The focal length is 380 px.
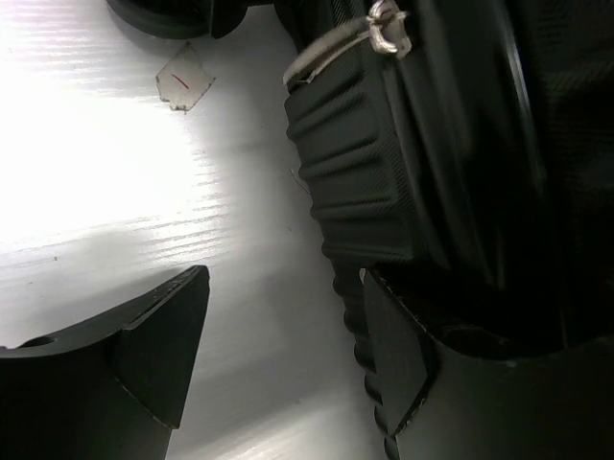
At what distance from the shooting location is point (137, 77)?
15.7cm

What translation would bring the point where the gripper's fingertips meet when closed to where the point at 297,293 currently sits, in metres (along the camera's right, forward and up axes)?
(0.004, 0.040, -0.013)

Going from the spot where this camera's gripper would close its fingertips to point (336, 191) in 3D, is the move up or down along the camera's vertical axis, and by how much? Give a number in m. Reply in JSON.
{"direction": "up", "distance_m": 0.033}

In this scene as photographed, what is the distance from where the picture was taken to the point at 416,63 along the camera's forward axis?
99 mm

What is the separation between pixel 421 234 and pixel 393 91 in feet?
0.14

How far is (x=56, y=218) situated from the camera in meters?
0.14

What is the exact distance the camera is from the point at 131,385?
84 millimetres

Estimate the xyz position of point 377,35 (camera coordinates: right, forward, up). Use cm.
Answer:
(2.2, 10.4, 5.5)

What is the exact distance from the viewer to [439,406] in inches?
2.81

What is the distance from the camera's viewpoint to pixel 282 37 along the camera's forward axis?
0.18 m

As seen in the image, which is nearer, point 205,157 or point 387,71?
point 387,71

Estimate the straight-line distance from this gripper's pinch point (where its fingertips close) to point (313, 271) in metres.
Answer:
0.04

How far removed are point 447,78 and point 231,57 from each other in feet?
0.38

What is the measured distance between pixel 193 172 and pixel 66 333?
0.321 feet

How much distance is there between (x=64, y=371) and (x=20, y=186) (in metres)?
0.11

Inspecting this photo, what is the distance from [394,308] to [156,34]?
0.14 metres

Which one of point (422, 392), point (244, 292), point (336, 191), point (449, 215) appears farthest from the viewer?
point (244, 292)

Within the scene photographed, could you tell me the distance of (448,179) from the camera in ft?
0.33

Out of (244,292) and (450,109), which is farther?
(244,292)

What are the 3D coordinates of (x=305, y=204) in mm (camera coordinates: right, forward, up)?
(3, 190, 15)

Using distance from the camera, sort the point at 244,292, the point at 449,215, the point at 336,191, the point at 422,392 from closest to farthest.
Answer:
the point at 422,392, the point at 449,215, the point at 336,191, the point at 244,292

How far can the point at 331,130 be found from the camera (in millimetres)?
137

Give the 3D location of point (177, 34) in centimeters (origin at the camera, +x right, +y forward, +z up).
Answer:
(-5.1, 15.4, 8.2)

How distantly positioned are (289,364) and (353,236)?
3.20 inches

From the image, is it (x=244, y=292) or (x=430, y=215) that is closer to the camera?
(x=430, y=215)

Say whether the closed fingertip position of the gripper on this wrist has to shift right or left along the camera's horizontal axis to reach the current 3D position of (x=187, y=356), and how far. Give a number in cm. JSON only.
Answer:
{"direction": "left", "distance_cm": 3.2}

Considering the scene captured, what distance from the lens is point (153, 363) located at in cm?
9.6
